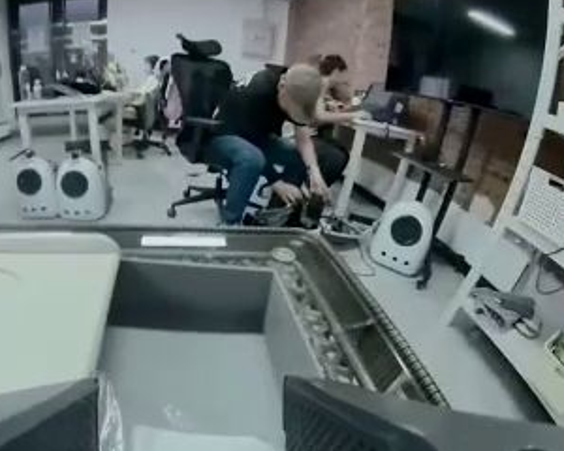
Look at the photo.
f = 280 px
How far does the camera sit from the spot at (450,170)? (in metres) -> approx. 1.707 metres
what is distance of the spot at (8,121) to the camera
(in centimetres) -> approx. 325.7 centimetres
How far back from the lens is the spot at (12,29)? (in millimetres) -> approx. 2821 millimetres
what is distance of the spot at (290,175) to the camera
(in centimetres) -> approx. 176.4 centimetres
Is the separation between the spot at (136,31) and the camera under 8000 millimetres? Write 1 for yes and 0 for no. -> 1
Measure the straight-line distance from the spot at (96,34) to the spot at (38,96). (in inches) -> approx. 134.3 inches
